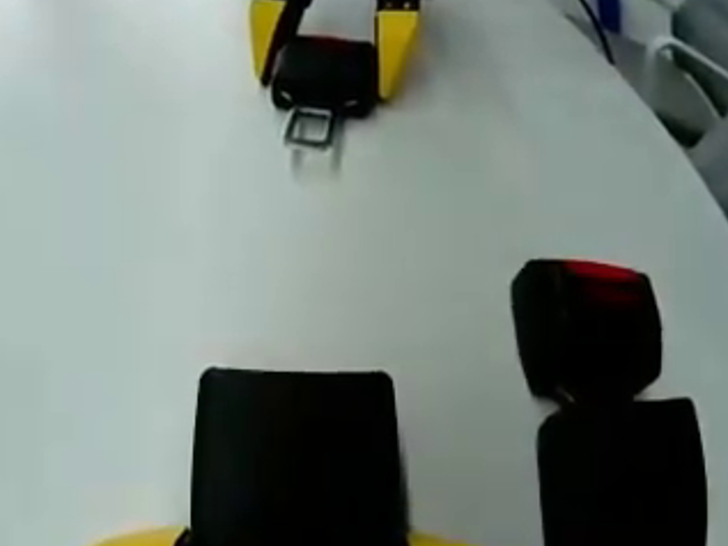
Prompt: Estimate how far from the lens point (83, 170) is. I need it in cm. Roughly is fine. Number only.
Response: 19

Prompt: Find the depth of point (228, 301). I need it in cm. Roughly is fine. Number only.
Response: 16

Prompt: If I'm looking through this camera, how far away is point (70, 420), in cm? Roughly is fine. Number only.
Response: 12

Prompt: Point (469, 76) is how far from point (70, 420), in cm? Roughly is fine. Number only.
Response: 27

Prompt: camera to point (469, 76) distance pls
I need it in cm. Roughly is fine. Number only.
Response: 27

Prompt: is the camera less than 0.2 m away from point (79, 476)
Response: yes

